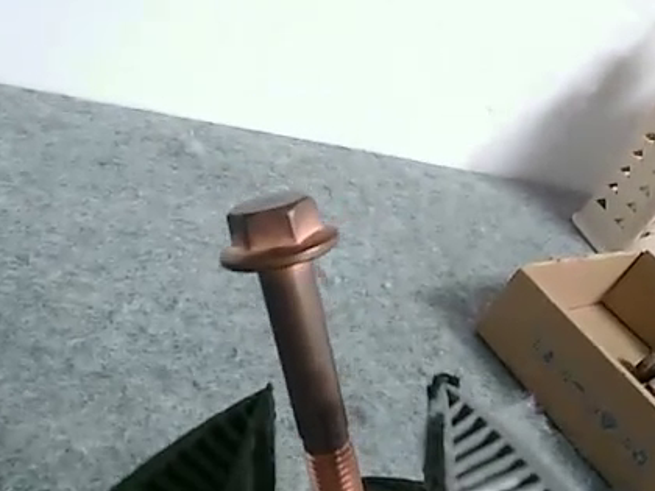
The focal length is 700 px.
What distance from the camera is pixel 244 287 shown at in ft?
1.180

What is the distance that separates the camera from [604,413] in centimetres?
34.8

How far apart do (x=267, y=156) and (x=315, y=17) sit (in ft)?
0.305

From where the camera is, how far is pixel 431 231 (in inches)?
19.22

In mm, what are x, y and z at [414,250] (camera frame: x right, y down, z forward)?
(56, 3, 460)

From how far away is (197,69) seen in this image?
45.7 cm

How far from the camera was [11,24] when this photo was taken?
0.401 metres

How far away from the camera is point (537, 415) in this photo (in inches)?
14.65

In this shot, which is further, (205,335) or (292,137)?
(292,137)

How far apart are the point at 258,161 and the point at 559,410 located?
24.1 cm

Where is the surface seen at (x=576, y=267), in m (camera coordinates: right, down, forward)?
(0.153, 0.014, 0.434)

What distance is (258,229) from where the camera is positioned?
11.0 centimetres

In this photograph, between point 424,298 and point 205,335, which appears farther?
point 424,298

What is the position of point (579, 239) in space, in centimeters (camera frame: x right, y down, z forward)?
(20.6, -0.5, 58.2)

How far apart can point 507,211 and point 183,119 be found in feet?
0.868

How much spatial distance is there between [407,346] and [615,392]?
104mm

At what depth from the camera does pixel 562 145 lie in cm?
62.5

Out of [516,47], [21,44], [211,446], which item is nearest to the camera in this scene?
[211,446]

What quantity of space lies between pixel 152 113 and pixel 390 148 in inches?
7.41

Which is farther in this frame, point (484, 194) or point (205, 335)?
point (484, 194)

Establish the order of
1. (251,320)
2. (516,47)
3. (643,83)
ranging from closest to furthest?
(251,320)
(516,47)
(643,83)

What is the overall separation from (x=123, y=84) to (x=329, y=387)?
1.231 feet

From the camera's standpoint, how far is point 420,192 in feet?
1.735
